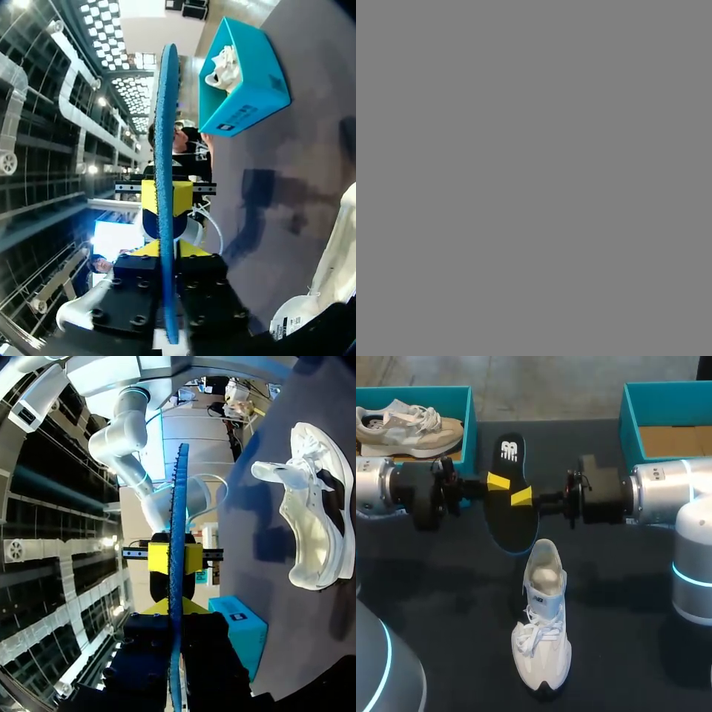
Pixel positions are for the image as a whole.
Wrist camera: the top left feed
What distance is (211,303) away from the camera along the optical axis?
53 millimetres

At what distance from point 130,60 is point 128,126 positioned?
134.01 inches

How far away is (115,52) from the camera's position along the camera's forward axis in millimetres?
4554

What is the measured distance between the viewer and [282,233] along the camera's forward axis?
0.291 m

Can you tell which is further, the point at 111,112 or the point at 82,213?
the point at 111,112

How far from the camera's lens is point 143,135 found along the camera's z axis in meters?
7.313

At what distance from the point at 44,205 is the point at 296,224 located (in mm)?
6130

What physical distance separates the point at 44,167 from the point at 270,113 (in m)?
5.995

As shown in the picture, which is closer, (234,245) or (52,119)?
(234,245)

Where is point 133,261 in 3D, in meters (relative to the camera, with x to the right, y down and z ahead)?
(-0.024, 0.046, 0.075)

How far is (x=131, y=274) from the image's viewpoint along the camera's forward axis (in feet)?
0.221

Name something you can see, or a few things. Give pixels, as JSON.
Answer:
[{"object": "insole", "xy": [165, 111]}]

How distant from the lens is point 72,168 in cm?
539.0

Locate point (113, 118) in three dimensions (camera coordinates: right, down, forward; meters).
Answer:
(-3.355, -3.154, 7.248)

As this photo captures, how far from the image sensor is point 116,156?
7439mm

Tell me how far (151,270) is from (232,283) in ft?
1.895

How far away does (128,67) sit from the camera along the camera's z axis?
558.6cm

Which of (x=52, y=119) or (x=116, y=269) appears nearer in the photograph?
(x=116, y=269)
